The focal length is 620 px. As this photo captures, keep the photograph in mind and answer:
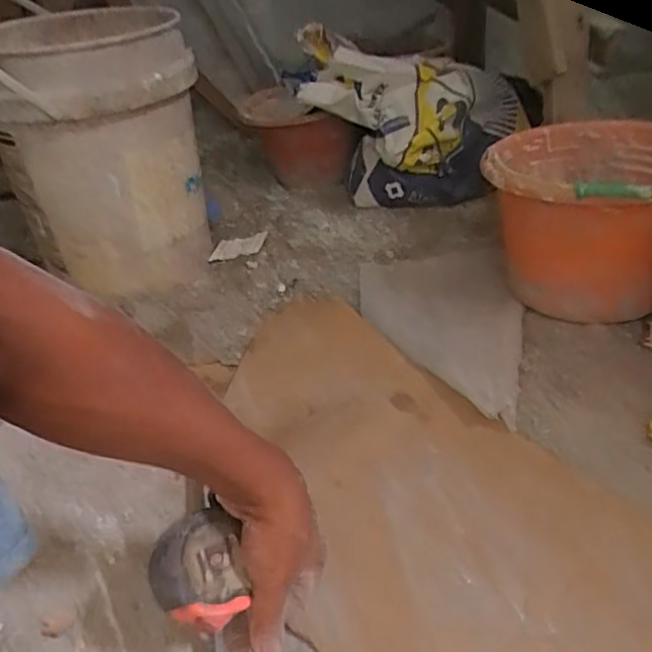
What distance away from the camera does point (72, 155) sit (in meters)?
0.79

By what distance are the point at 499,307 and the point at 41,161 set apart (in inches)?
24.05

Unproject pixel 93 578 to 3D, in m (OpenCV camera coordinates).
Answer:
(-0.211, 0.229, 0.563)

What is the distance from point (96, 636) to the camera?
1.698 ft

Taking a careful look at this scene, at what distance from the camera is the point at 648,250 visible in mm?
667

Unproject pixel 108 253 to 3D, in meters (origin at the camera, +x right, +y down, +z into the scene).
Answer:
(-0.314, -0.105, 0.894)

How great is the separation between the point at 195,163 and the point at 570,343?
23.06 inches

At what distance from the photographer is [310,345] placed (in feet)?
2.52

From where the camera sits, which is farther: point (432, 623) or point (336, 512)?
point (336, 512)

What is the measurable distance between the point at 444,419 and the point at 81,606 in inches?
15.26

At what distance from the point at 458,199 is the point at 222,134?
629 millimetres

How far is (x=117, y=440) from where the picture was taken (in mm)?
361

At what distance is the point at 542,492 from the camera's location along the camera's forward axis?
0.57 meters

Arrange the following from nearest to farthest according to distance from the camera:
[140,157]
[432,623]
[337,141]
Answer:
[432,623] → [140,157] → [337,141]

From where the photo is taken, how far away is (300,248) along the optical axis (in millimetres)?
1033

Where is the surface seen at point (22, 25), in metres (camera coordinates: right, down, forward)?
(-0.448, -0.444, 0.915)

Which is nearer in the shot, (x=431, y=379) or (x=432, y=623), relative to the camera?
(x=432, y=623)

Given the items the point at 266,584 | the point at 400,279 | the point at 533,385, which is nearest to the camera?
the point at 266,584

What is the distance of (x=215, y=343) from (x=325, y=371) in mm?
194

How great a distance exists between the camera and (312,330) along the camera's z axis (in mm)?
794

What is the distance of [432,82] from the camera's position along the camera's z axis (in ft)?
3.11

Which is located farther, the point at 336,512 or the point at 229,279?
the point at 229,279

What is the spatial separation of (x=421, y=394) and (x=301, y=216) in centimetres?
53.4
